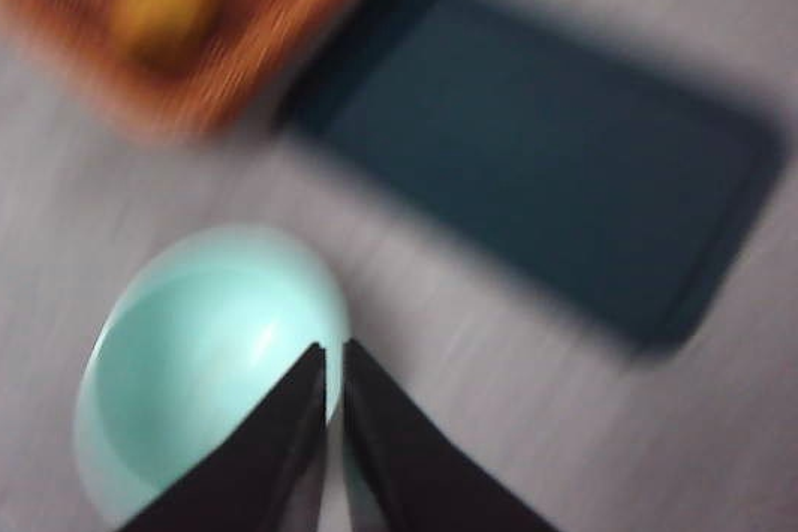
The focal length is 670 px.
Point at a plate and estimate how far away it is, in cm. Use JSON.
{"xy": [544, 159], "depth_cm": 39.0}
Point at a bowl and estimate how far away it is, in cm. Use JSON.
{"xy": [205, 354], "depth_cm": 36.6}
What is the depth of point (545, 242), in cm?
36.6
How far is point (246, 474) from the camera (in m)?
0.079
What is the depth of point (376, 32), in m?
0.452
